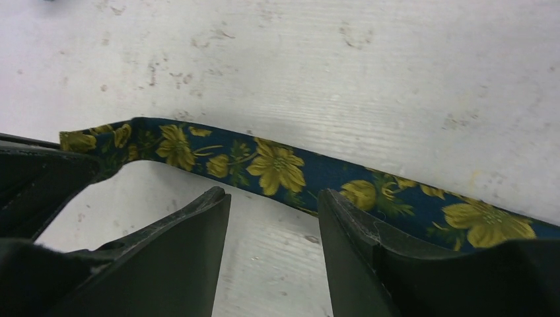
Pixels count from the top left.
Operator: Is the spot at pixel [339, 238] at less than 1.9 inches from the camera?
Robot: no
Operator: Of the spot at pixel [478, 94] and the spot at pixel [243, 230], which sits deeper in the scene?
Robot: spot at pixel [243, 230]
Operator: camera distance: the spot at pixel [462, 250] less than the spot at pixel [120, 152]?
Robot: yes
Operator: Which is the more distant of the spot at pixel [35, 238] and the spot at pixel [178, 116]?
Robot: spot at pixel [178, 116]
